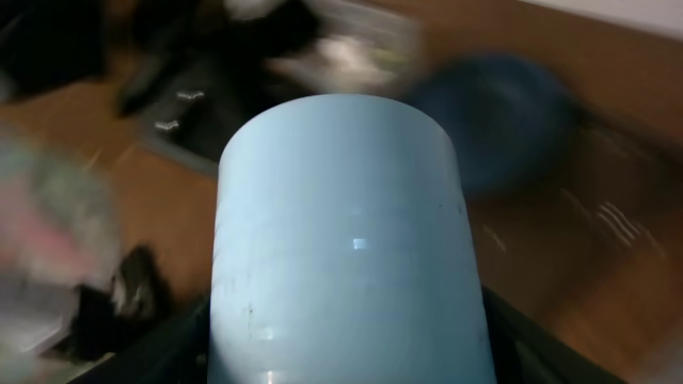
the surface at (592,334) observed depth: 12.1 inches
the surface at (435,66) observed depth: 21.0 inches
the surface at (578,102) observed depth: 15.8 inches
